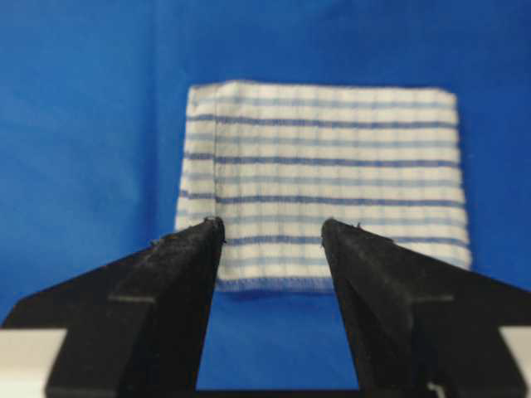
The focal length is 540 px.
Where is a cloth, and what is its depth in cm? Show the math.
Location: (283, 157)
Opposite edges: (181, 185), (461, 187)
Apparent size = √((461 − 181)² + (187 − 185)²) = 280 px
True size ≈ 18.2 cm
Depth = focal length × true size / apparent size = 540 × 18.2 / 280 = 35.1 cm
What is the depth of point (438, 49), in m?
0.387
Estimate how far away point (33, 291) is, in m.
0.325
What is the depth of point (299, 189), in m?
0.350
